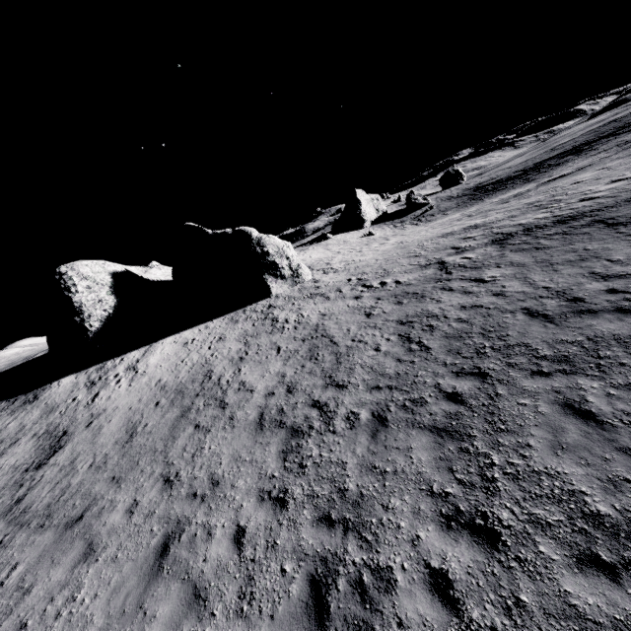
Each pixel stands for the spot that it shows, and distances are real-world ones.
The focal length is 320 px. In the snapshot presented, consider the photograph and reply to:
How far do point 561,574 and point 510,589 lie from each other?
0.68 m

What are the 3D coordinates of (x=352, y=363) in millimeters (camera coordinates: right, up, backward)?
(1342, -1736, -11453)

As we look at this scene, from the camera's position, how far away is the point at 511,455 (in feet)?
19.3

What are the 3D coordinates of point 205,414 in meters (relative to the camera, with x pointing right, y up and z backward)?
(-4.18, -3.77, -11.99)

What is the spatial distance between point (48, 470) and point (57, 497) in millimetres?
2433

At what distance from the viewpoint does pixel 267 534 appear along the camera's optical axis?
6457mm

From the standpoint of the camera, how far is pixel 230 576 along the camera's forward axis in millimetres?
5961

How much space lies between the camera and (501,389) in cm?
744

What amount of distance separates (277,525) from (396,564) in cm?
262

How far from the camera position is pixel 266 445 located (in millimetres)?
9086

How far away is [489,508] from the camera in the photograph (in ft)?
17.1

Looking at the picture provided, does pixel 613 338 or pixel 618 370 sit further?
pixel 613 338

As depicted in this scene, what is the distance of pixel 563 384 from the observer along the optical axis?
686 cm

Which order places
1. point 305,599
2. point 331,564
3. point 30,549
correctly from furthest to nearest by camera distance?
point 30,549
point 331,564
point 305,599

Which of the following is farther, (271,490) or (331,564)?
(271,490)

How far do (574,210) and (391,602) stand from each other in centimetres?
1996

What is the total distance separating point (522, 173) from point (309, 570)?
60642 mm

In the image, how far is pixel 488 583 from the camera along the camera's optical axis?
4355mm

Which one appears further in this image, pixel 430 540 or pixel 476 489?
pixel 476 489

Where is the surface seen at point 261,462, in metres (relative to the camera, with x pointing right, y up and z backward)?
(-1.44, -3.96, -8.48)

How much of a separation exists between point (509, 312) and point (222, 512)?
1018 centimetres

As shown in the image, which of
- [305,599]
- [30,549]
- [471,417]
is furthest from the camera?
[30,549]

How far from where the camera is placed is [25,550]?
8.80 meters
